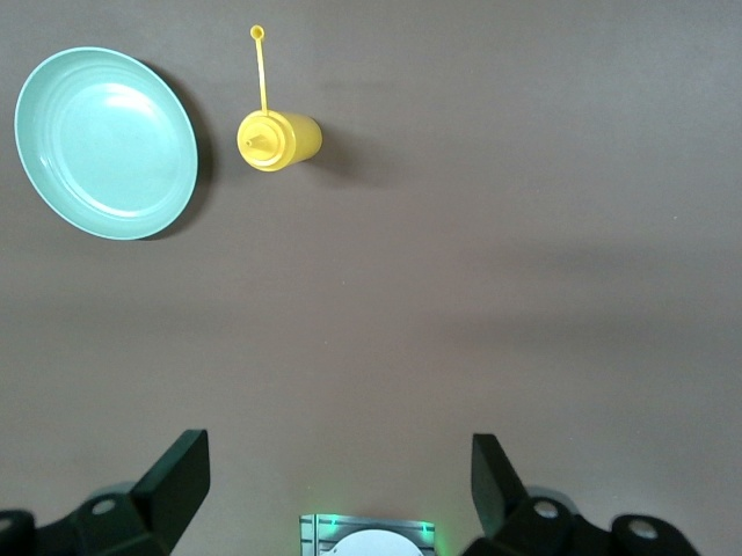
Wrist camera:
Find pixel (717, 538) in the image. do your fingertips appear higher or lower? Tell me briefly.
In the image, the fingertips appear higher than pixel (717, 538).
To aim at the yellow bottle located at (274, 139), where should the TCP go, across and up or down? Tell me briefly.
Approximately 65 mm to the left and 147 mm up.
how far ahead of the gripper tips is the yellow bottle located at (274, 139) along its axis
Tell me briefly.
The yellow bottle located at (274, 139): 204 mm.
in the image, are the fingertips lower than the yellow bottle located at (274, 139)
Yes.
